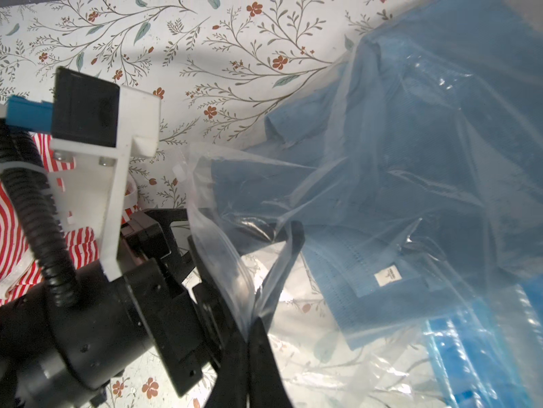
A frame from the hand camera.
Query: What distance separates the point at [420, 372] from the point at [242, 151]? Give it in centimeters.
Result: 22.6
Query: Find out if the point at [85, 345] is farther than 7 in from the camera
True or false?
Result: false
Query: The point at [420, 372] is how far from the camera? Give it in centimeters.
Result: 18.1
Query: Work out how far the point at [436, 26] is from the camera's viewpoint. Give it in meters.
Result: 0.224
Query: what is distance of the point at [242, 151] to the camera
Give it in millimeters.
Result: 237
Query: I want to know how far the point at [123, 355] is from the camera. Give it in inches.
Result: 4.4
